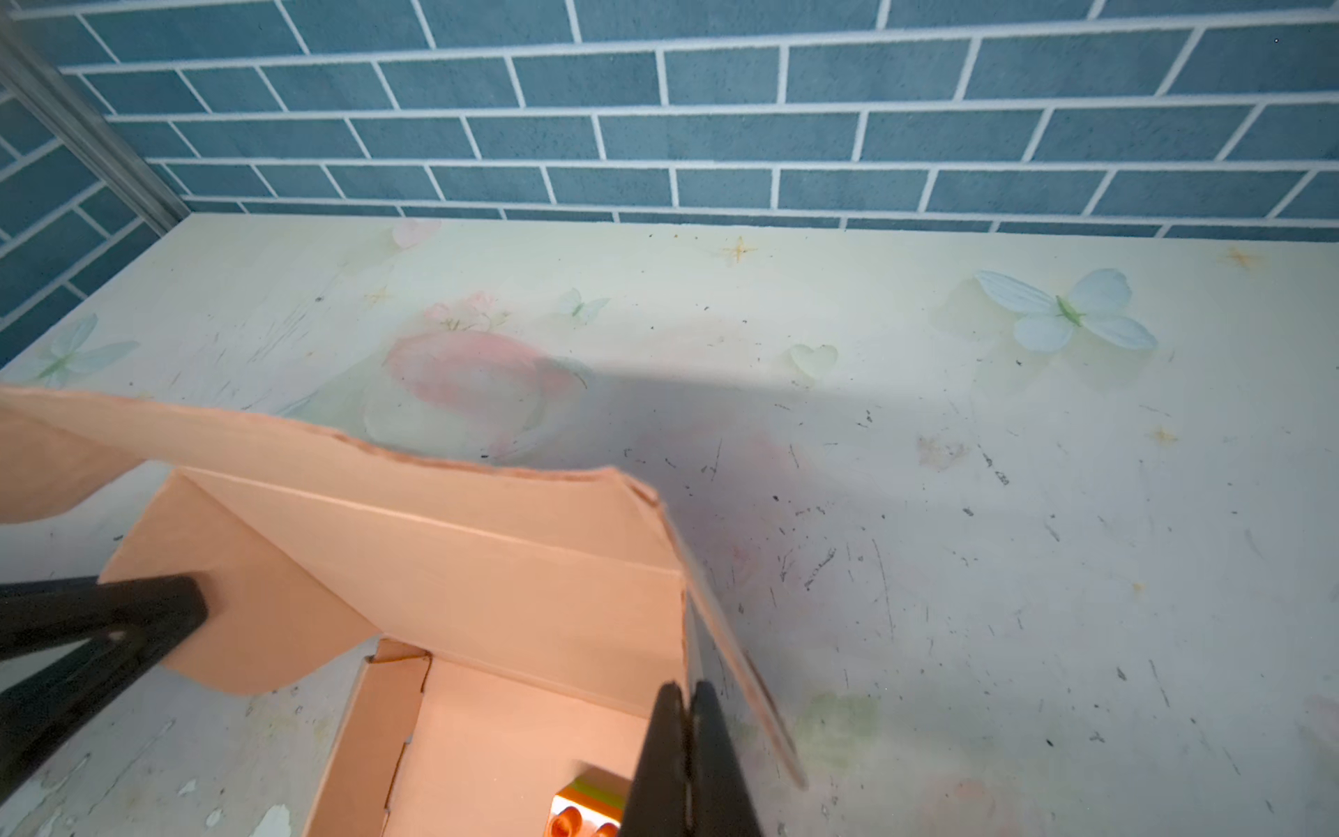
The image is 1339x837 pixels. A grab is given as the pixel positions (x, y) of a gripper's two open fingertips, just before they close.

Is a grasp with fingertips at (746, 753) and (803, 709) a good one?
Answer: Yes

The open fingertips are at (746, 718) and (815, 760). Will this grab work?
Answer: No

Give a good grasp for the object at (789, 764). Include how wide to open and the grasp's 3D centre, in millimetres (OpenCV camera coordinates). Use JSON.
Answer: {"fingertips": [[737, 735], [796, 697]], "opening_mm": 33, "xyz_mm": [41, 123, 224]}

